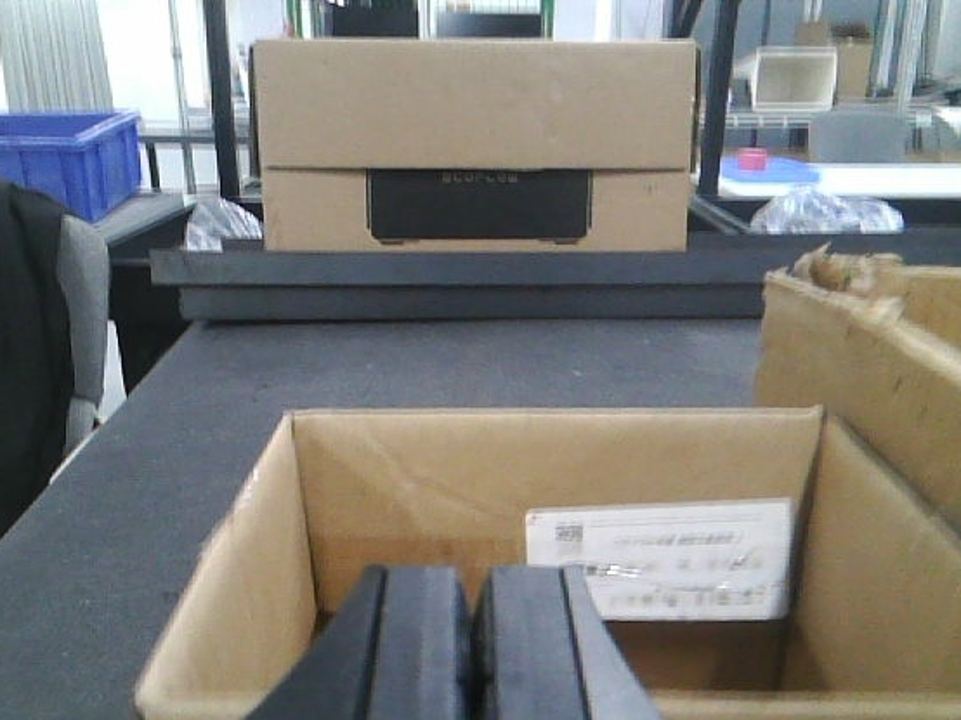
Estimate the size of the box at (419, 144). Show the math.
Physical size ≈ 47.2 cm
Endpoints: (261, 144), (691, 144)
Apparent size = 691 − 261 = 430 px
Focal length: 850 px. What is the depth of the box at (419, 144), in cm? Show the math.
Distance from the camera = focal length × physical size / apparent size = 850 × 47.2 / 430 = 93.3 cm
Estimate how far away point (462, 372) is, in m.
0.799
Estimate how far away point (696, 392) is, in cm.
74.4
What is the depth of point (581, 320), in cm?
91.9
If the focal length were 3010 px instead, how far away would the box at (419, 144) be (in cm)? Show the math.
Distance from the camera = focal length × physical size / apparent size = 3010 × 47.2 / 430 = 330.4 cm
